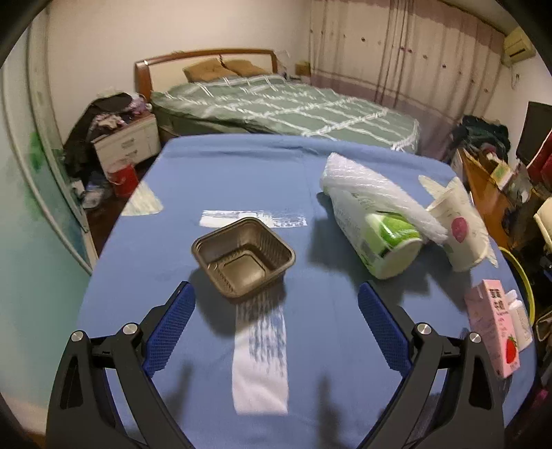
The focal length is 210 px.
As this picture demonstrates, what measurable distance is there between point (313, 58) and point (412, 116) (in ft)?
5.60

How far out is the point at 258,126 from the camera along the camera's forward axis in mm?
936

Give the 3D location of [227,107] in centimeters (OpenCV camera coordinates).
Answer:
(-29.4, -75.9, 117.1)

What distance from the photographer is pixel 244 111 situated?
3.579 feet

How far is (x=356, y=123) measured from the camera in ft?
3.61

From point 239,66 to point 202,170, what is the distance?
2381 mm

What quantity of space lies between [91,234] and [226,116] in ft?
4.12

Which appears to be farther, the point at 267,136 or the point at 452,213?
the point at 267,136

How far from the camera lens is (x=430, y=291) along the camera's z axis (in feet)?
0.58

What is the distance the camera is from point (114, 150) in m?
1.25

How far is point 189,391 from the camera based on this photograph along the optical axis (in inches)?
4.37

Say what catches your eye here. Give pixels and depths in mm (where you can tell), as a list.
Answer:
- green-and-white cup (383, 241): 152 mm
- green checked cover (283, 103): 1318 mm
- pink strawberry milk carton (493, 327)
- blue tablecloth (214, 172): 291 mm
- tipped paper cup (459, 227)
- crumpled clear bag (362, 182)

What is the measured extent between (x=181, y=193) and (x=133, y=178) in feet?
5.05

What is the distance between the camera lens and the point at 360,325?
15.6cm

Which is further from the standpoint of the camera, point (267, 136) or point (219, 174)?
point (267, 136)

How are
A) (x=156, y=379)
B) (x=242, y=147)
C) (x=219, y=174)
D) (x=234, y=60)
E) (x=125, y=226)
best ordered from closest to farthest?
(x=156, y=379) < (x=125, y=226) < (x=219, y=174) < (x=242, y=147) < (x=234, y=60)

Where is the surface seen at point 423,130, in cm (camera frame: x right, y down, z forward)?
(199.2, -128.2, 207.3)

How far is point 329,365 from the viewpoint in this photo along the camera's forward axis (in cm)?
13.3
